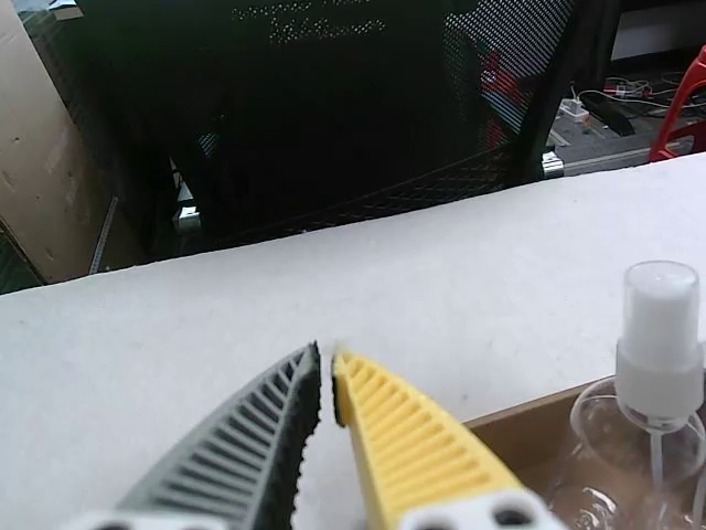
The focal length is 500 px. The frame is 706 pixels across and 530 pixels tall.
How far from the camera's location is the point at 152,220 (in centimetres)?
203.0

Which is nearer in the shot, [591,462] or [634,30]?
[591,462]

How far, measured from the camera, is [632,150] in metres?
1.86

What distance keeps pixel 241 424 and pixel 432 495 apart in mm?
40

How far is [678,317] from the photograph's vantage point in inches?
5.70

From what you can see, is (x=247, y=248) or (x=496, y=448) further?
(x=247, y=248)

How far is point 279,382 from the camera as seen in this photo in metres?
0.12

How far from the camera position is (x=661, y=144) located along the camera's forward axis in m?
1.66

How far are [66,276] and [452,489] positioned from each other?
1.59 meters

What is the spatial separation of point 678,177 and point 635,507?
37.8 cm

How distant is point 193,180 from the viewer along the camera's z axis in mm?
666

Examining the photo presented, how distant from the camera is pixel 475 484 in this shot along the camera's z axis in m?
0.08

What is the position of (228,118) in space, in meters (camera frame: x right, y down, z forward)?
(-0.145, -0.170, 0.574)

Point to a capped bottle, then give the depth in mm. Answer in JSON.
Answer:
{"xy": [660, 332], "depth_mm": 148}

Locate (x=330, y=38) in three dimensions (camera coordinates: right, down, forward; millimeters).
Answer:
(-25, -230, 504)

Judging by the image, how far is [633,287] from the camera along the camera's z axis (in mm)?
149

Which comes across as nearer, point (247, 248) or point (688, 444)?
point (688, 444)

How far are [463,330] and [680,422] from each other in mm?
192
